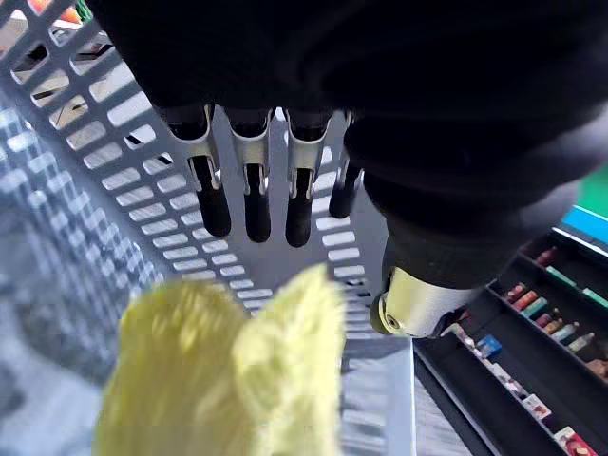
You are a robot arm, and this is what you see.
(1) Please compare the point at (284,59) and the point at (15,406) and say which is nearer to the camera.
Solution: The closer one is the point at (284,59).
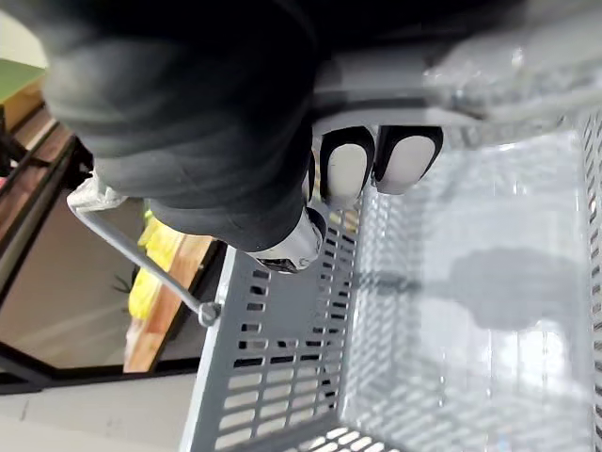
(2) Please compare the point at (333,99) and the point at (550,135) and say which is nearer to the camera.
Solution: The closer one is the point at (333,99).
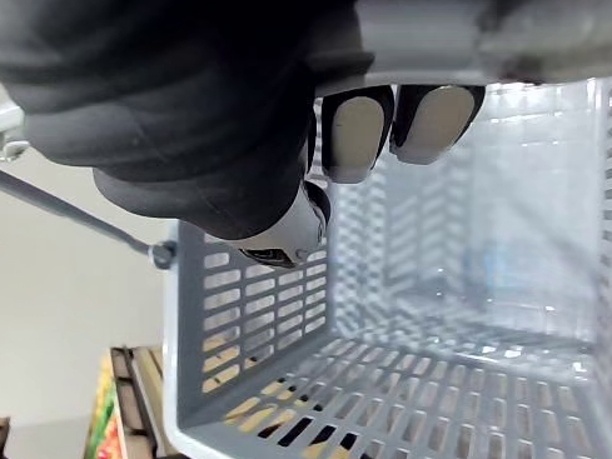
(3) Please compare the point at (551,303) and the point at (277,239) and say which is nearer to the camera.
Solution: The closer one is the point at (277,239).
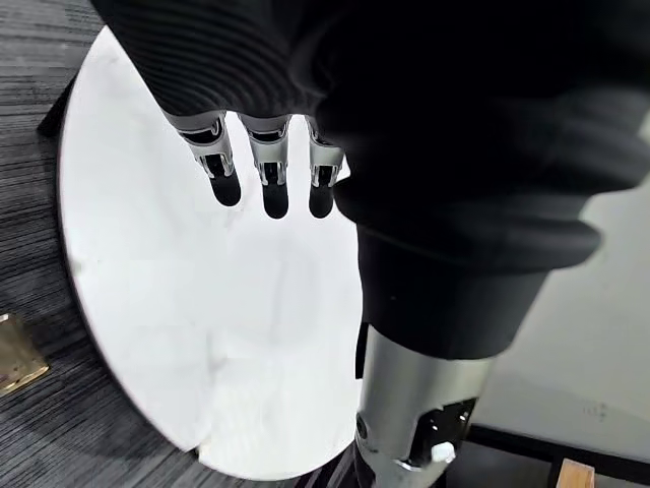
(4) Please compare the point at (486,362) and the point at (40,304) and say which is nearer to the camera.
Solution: The closer one is the point at (486,362).
